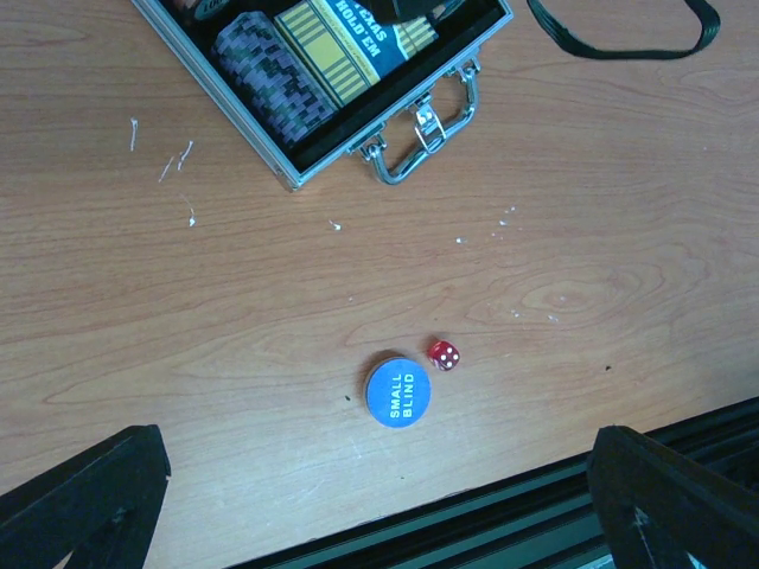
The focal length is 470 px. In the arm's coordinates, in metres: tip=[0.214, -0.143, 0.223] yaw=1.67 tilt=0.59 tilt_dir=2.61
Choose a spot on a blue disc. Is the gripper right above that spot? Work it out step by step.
Blue disc: at (399, 390)
Spot straight below the gripper: (254, 352)
Error right in the picture: about 0.095 m
Error up in the picture: about -0.028 m
Picture right, in the arm's axes = (cos(yaw), sin(yaw)) = (cos(1.67), sin(1.67)) = (-0.099, 0.995)
Picture up, in the arm's axes = (-sin(yaw), cos(yaw)) = (-0.995, -0.099)
Move = error right * picture right + error up * picture up = 0.095 * (-0.099, 0.995) + (-0.028) * (-0.995, -0.099) = (0.018, 0.097) m
Target = tip + move = (0.214, -0.143) + (0.018, 0.097) = (0.232, -0.046) m
Distance to move = sqrt(0.018^2 + 0.097^2) = 0.099 m
Lined up (within 0.02 m)? 0.099 >= 0.02, so no
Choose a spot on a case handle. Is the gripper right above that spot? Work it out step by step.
Case handle: at (433, 133)
Spot straight below the gripper: (254, 352)
Error right in the picture: about 0.117 m
Error up in the picture: about 0.150 m
Picture right, in the arm's axes = (cos(yaw), sin(yaw)) = (cos(1.67), sin(1.67)) = (-0.099, 0.995)
Picture up, in the arm's axes = (-sin(yaw), cos(yaw)) = (-0.995, -0.099)
Move = error right * picture right + error up * picture up = 0.117 * (-0.099, 0.995) + 0.150 * (-0.995, -0.099) = (-0.161, 0.102) m
Target = tip + move = (0.214, -0.143) + (-0.161, 0.102) = (0.053, -0.041) m
Distance to move = sqrt((-0.161)^2 + 0.102^2) = 0.191 m
Lined up (within 0.02 m)? 0.191 >= 0.02, so no
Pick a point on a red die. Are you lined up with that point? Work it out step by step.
Red die: at (441, 352)
Spot straight below the gripper: (254, 352)
Error right in the picture: about 0.129 m
Error up in the picture: about -0.003 m
Picture right, in the arm's axes = (cos(yaw), sin(yaw)) = (cos(1.67), sin(1.67)) = (-0.099, 0.995)
Picture up, in the arm's axes = (-sin(yaw), cos(yaw)) = (-0.995, -0.099)
Move = error right * picture right + error up * picture up = 0.129 * (-0.099, 0.995) + (-0.003) * (-0.995, -0.099) = (-0.010, 0.129) m
Target = tip + move = (0.214, -0.143) + (-0.010, 0.129) = (0.204, -0.014) m
Distance to move = sqrt((-0.010)^2 + 0.129^2) = 0.129 m
Lined up (within 0.02 m)? 0.129 >= 0.02, so no
